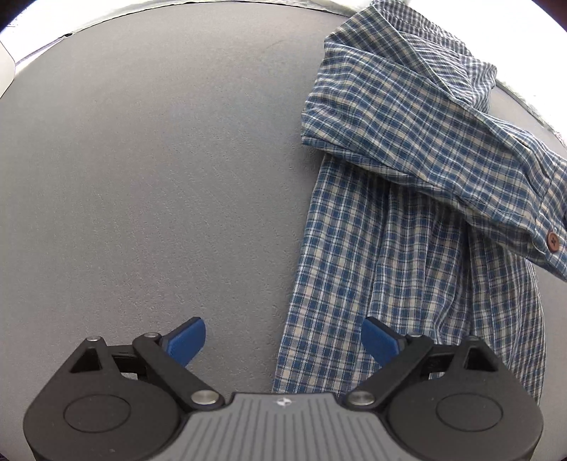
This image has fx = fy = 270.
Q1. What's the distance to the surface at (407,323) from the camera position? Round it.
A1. Approximately 0.14 m.

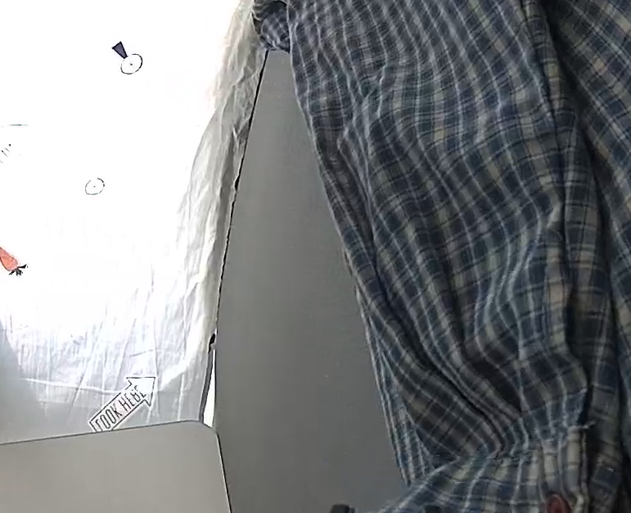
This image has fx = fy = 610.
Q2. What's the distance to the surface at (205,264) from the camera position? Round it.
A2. Approximately 0.93 m.

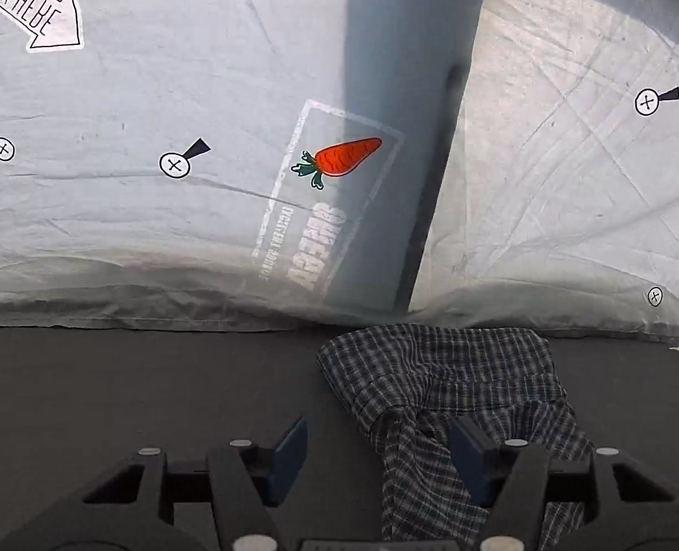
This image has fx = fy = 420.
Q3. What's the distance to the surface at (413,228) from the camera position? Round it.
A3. Approximately 0.35 m.

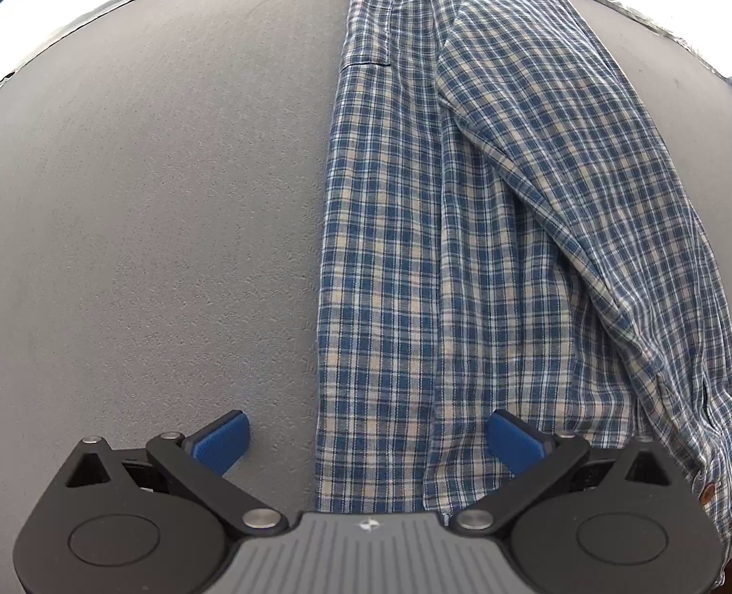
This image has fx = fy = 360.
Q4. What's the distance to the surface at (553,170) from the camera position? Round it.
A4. Approximately 0.15 m.

